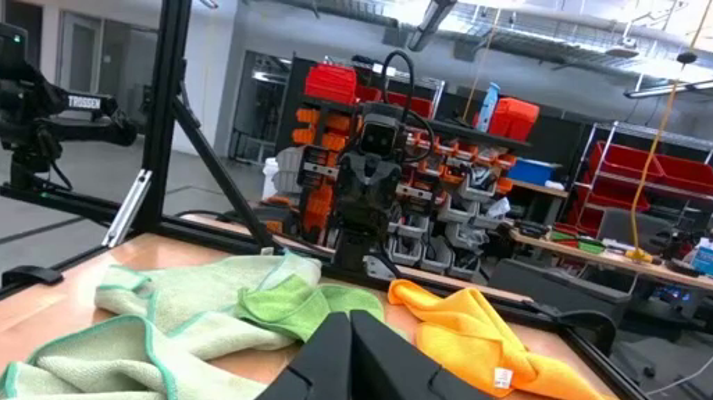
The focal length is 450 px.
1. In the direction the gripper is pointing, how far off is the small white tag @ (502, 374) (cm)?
About 31 cm.
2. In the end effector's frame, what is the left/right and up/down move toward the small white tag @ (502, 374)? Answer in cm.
Right by 21 cm, down by 24 cm.
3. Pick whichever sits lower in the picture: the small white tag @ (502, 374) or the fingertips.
The small white tag @ (502, 374).
